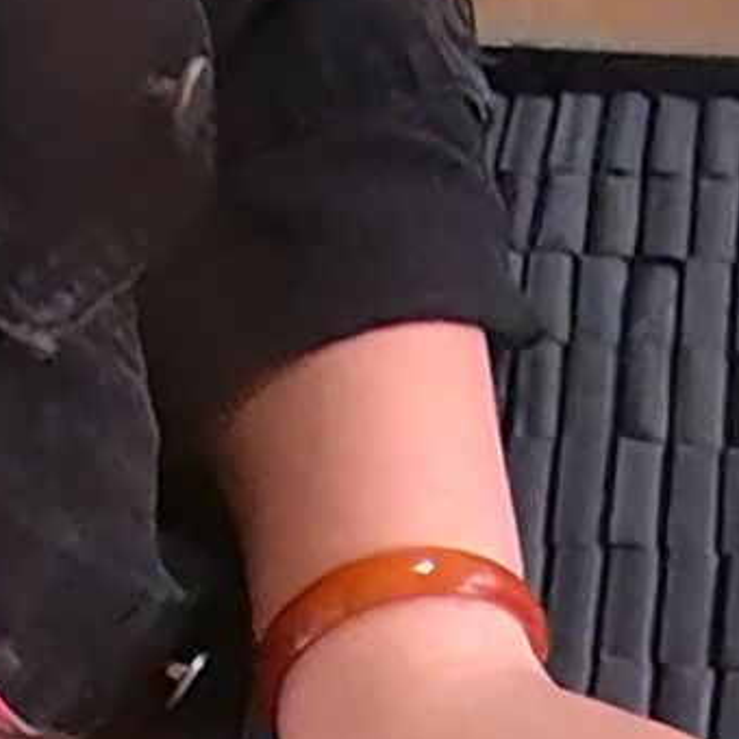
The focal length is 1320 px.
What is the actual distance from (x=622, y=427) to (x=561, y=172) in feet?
0.295

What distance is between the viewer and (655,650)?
1.075ft

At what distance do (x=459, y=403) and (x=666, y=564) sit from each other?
0.080 meters

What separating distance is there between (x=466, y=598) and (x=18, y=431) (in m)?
0.090

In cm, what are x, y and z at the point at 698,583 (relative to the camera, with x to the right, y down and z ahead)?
(8.6, 5.6, 33.7)

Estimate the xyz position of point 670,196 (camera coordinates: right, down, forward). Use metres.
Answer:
(0.092, -0.052, 0.407)

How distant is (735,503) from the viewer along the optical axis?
34.5 centimetres

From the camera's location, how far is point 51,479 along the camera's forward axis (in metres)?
0.236

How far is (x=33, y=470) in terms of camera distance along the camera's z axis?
23.3cm

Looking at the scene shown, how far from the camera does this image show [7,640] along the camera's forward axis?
23.7cm

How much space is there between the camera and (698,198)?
0.405 metres

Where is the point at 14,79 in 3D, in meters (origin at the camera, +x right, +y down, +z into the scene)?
(-0.055, -0.045, 0.216)

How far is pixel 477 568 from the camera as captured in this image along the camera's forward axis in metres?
0.265

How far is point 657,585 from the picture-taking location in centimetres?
33.5

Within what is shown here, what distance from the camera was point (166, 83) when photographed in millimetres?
236
